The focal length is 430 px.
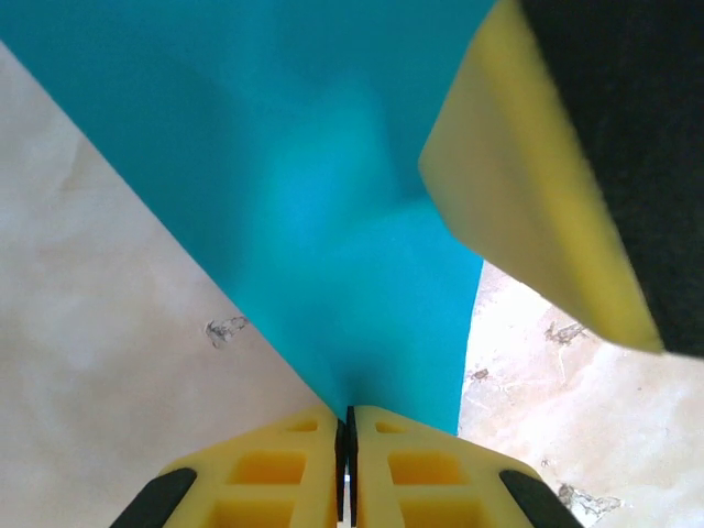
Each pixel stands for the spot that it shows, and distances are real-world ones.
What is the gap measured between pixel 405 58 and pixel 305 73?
0.84 inches

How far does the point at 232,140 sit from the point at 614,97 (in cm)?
7.4

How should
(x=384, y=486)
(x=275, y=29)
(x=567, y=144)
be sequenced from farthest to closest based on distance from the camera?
(x=275, y=29)
(x=384, y=486)
(x=567, y=144)

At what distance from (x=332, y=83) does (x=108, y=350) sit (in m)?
0.076

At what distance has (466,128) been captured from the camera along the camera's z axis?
0.163ft

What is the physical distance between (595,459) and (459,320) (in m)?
0.051

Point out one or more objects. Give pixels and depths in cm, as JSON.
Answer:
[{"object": "sheet", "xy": [330, 198], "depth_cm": 9.3}]

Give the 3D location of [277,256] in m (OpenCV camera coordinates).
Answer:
(-0.015, -0.002, 0.094)

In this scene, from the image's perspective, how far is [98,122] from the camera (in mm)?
89

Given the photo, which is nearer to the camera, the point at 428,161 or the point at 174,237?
the point at 428,161

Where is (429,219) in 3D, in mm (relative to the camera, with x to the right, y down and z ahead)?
(18, -10, 94)

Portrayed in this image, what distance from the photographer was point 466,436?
10.2 centimetres

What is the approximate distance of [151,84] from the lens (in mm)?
89

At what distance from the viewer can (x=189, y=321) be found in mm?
95

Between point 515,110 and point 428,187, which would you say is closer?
point 515,110

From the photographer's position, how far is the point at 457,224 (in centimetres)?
7.1

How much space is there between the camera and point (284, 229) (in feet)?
0.306

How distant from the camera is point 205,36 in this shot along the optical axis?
0.289 ft
